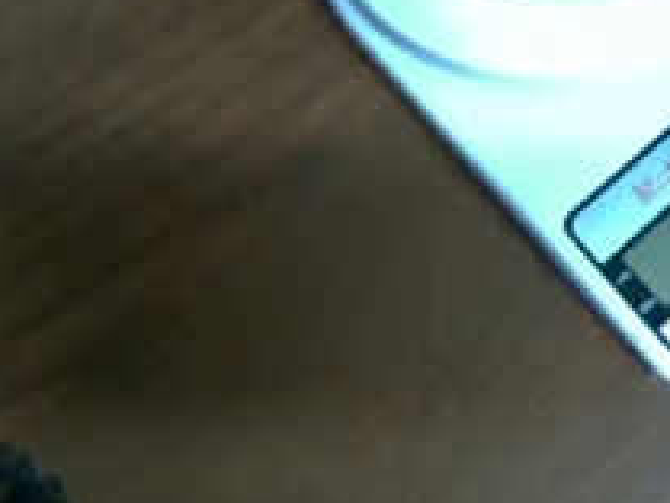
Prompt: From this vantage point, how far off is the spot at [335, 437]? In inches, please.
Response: ~12.2 in

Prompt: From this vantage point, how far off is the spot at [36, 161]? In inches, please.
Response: ~13.7 in

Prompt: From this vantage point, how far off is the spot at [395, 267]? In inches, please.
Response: ~12.5 in

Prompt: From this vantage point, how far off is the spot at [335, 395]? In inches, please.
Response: ~12.3 in

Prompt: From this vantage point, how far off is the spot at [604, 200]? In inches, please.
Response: ~11.5 in

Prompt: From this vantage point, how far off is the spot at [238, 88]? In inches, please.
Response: ~13.5 in

